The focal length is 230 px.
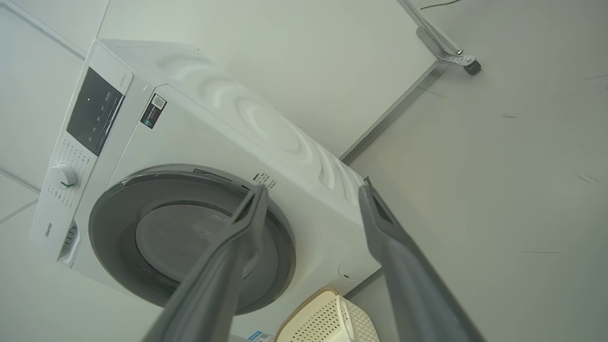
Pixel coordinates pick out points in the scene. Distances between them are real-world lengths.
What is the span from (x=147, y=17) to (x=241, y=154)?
757 millimetres

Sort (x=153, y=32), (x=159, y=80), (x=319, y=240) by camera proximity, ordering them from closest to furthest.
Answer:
(x=159, y=80) < (x=319, y=240) < (x=153, y=32)

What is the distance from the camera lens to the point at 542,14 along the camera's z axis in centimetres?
68.3

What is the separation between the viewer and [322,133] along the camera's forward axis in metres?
1.049

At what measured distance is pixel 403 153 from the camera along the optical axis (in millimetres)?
898

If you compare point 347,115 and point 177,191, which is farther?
point 347,115

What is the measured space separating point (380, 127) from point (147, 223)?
1051 mm

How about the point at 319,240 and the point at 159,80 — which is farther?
the point at 319,240

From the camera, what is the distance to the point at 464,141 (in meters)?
0.680

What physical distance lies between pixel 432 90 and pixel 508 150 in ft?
1.737

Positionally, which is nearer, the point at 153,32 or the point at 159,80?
the point at 159,80

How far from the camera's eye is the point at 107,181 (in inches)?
19.59

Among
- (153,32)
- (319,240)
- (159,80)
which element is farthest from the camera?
(153,32)

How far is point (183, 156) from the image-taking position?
0.471 meters

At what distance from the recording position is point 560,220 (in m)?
0.392

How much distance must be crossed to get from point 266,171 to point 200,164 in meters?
0.136

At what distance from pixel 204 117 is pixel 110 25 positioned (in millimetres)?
757

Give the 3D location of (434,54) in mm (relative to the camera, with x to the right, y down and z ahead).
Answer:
(521, -522, 911)

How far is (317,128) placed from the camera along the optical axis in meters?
1.035

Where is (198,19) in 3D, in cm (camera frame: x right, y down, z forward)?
(-37.4, -59.5, 81.9)

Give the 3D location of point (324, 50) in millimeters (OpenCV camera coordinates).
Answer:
(79, -523, 889)

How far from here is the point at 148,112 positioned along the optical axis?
0.431 metres

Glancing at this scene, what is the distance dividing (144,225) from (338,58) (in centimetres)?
86.7
